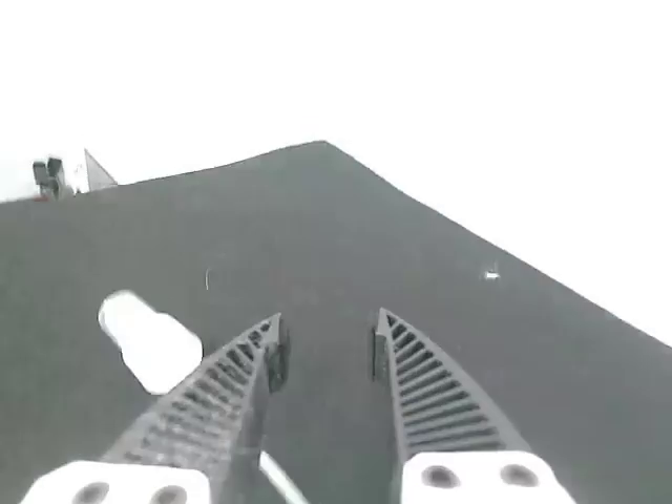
Tell me the distance from the viewpoint to pixel <485, 466>. No need to be exact.
Answer:
~0.08 m
Checking: how far is pixel <668, 82> from my camera right now? No need to be exact.
Answer:
~0.23 m
how far away is pixel <205, 449> from the camera in this shot
No need to be exact.
Answer:
~0.08 m
What's the distance from my viewpoint to pixel <202, 446>? No need to be exact.
Answer:
~0.08 m
